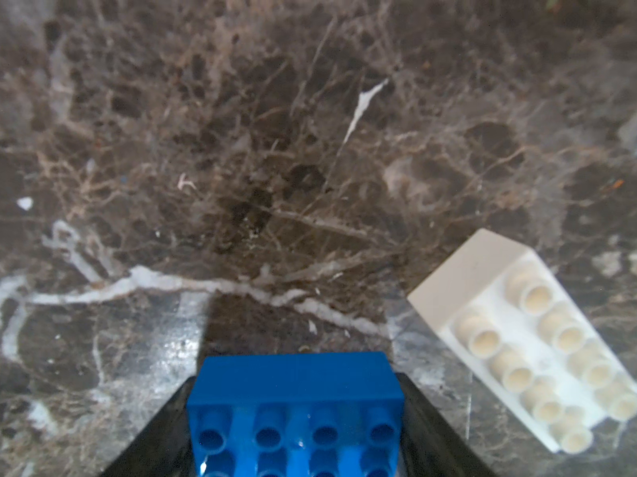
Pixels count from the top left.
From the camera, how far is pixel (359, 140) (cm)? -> 7.9 cm.
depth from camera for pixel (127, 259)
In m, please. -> Maybe 0.080 m.
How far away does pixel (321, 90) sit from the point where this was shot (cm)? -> 7.4 cm, roughly.
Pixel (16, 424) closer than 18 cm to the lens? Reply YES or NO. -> YES
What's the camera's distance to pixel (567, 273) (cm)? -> Its depth is about 9.9 cm.
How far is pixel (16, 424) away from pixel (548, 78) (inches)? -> Somewhere around 8.2 in.
